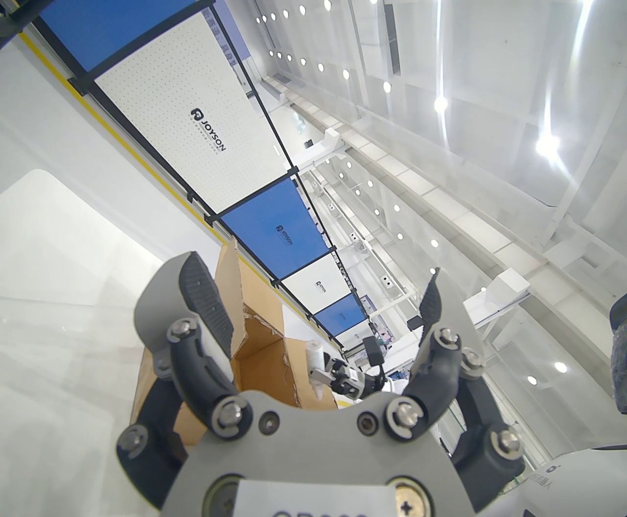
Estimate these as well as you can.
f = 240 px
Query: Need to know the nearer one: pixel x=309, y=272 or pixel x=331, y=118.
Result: pixel x=309, y=272
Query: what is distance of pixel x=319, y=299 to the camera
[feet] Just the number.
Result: 15.0
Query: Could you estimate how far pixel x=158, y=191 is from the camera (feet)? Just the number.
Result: 6.5
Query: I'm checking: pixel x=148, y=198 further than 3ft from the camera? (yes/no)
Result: yes
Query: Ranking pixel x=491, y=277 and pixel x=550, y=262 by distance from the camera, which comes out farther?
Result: pixel x=491, y=277
